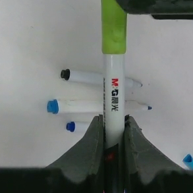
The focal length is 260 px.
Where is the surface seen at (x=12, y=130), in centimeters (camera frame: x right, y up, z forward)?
(-6.9, -2.8, 22.0)

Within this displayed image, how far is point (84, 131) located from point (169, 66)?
0.111 m

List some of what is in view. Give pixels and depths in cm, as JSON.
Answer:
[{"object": "white pen", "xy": [114, 97], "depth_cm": 11.6}]

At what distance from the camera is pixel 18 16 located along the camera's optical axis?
189 millimetres

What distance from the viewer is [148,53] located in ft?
0.816

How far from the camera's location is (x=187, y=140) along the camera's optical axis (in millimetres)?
326

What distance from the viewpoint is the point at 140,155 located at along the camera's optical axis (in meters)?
0.088

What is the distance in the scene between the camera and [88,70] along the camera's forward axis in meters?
0.228

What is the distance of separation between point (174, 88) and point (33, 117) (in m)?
0.154

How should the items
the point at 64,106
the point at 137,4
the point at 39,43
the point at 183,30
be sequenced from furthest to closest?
the point at 183,30, the point at 64,106, the point at 39,43, the point at 137,4

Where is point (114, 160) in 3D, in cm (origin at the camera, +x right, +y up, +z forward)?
(0.8, -3.0, 12.0)

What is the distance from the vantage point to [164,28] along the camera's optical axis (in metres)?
0.246

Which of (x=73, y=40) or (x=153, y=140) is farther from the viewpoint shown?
(x=153, y=140)

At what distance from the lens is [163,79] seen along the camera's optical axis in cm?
27.0

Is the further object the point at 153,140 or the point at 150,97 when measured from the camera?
the point at 153,140

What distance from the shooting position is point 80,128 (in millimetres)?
240

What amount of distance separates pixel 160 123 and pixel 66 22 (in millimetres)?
160

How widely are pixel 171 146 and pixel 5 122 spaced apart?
200 millimetres
